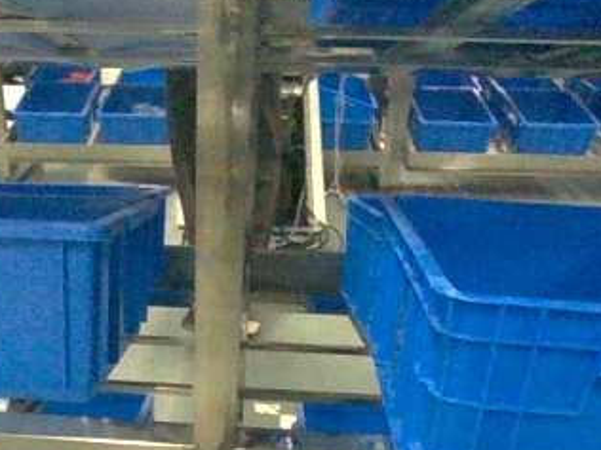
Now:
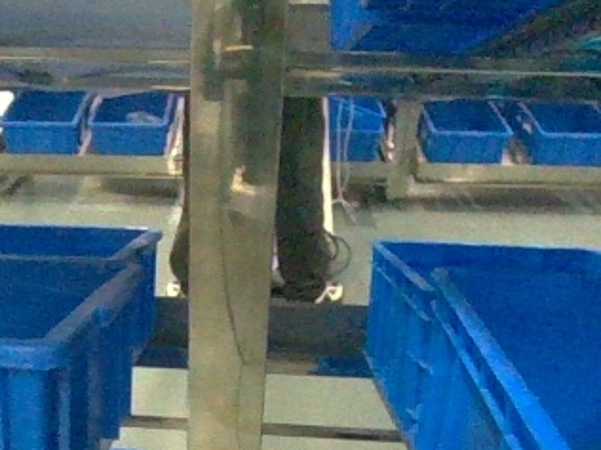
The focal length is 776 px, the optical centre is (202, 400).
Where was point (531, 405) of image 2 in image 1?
[426, 255]
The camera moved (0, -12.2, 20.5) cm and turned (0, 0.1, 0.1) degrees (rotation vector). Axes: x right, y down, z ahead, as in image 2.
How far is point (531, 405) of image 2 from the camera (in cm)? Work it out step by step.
In image 1: (426, 255)
Lens distortion: small
With the camera's turn undone = (426, 255) rotated by (0, -0.1, -0.1) degrees = (424, 255)
Shift in y = 255 - 405 = -150 px
Pixels from centre = 255 - 400 = -145 px
Depth = (focal length · move down - pixels from centre · move ahead) / shift = (776 · (-12.2) - (-145) · 20.5) / (-150) = (-9467.2 - (-2972.5)) / (-150) = -6494.7 / (-150) = 43.3 cm
